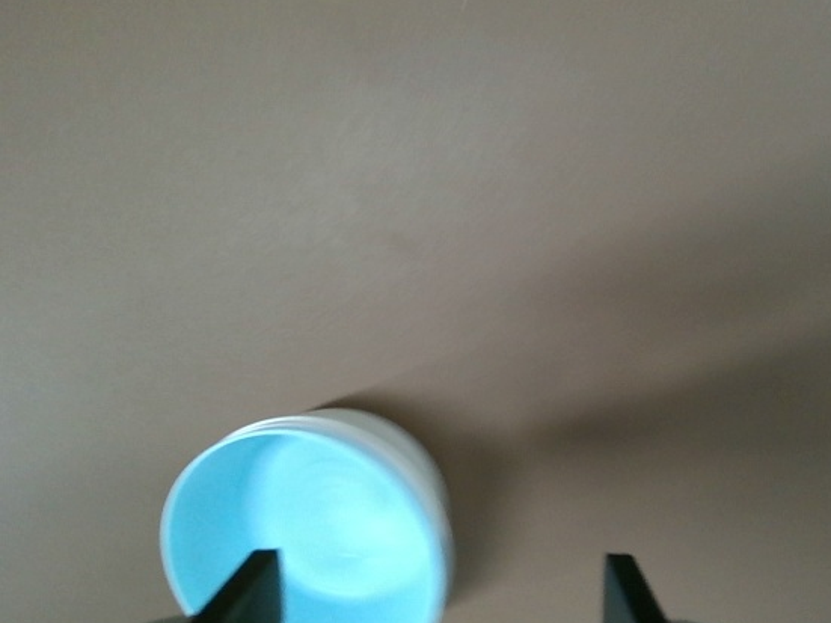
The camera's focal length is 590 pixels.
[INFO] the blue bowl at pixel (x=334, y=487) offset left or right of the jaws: 6.2 cm left
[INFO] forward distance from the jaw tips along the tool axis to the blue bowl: 11.8 cm
